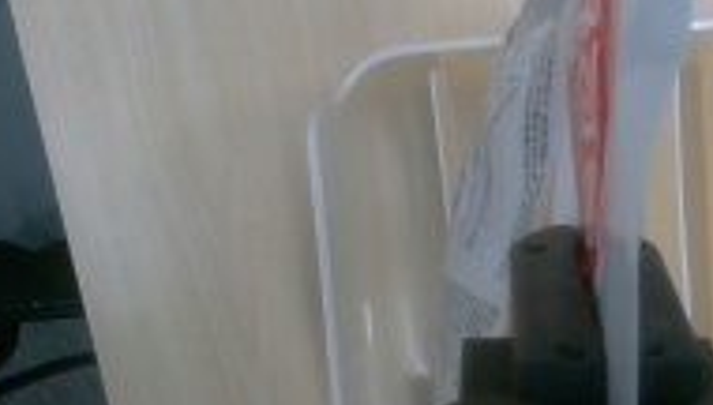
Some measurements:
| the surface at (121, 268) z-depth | 14 inches. |
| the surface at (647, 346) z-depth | 3 inches. |
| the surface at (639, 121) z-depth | 3 inches. |
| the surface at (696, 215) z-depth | 12 inches. |
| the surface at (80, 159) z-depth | 14 inches. |
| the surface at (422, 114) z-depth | 13 inches. |
